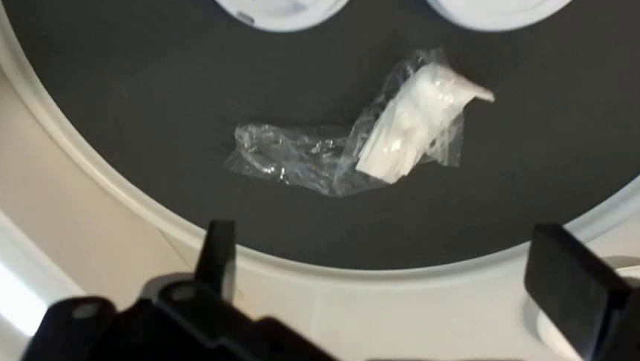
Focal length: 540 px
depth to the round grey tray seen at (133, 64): 0.353 m
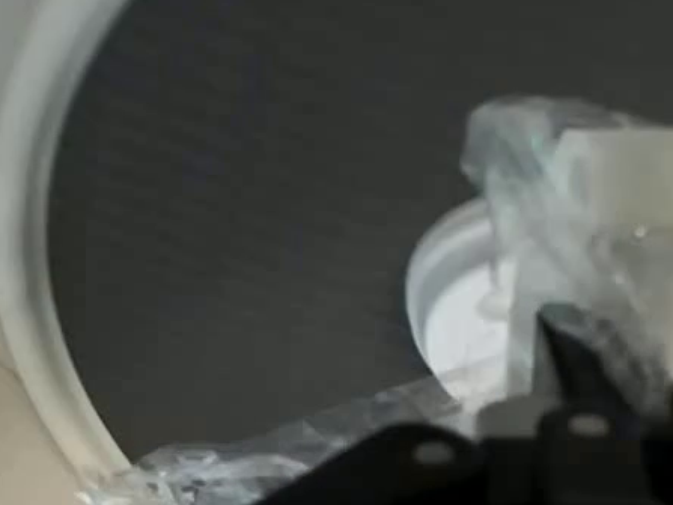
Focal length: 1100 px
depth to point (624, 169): 0.157 m
